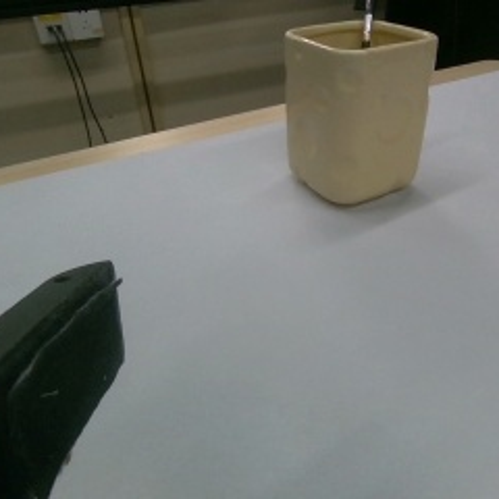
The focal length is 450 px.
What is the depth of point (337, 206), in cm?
32.8
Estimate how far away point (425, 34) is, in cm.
29.2
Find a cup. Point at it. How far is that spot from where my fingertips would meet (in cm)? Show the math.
Where the fingertips would meet: at (322, 275), depth ~ 11.2 cm
Cup: at (356, 88), depth ~ 26.9 cm
Forward = object depth - fingertip depth = 26.9 - 11.2 = 15.7 cm
Right of the fingertips ~ 3.5 cm
Down from the fingertips ~ -10.3 cm
Distance = sqrt(forward**2 + right**2 + down**2) = sqrt(15.7**2 + 3.5**2 + (-10.3)**2) = 19.1 cm
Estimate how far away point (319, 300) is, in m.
0.25
